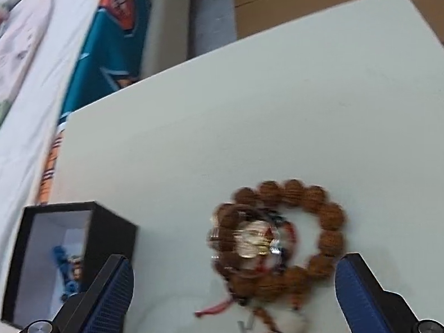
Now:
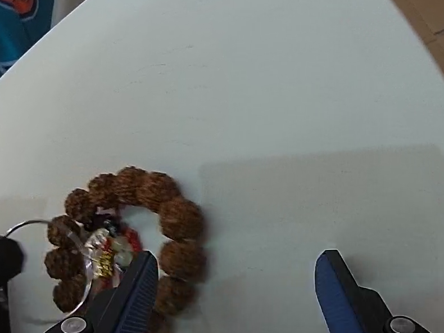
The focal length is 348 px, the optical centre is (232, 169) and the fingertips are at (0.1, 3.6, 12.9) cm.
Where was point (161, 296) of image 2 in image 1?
[315, 268]
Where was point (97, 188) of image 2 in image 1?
[270, 188]
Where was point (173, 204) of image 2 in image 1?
[330, 206]
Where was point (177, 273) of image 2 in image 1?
[330, 251]
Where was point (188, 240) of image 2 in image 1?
[338, 230]
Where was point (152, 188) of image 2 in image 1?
[315, 194]
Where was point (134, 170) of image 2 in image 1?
[297, 181]
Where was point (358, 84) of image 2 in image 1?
out of view
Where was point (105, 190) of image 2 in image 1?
[276, 190]
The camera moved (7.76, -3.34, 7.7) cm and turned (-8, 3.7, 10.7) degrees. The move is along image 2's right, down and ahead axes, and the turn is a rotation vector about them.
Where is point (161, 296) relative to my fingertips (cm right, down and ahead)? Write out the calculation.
Match in image 1: (315, 268)
Lens distortion: too large to triangulate
Estimated depth ≈ 14.3 cm
Right of the camera ≈ -3.1 cm
Down from the camera ≈ 5.5 cm
Offset = (right, down, depth) - fingertips = (-3.1, 5.5, 14.3) - (0.1, 3.6, 12.9) = (-3.2, 1.9, 1.4) cm
Would closing now pinch that exact spot? no
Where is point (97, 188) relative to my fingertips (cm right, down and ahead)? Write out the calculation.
Match in image 1: (270, 188)
Lens distortion: small
Corrected for the turn = (270, 188) rotated by (8, -3.7, -10.7) degrees = (246, 134)
Shift in x = 246 - 97 = 149 px
Pixels from centre = 246 - 232 = 14 px
Depth = (focal length · move right - pixels from centre · move ahead) / shift = (348 · 7.76 - 14 · 7.7) / 149 = (2700.48 - 107.8) / 149 = 2592.68 / 149 = 17.4 cm
Right of the camera ≈ -7.1 cm
Down from the camera ≈ 1.0 cm
Offset = (right, down, depth) - fingertips = (-7.1, 1.0, 17.4) - (0.1, 3.6, 12.9) = (-7.2, -2.6, 4.5) cm
Would closing now pinch that exact spot? no
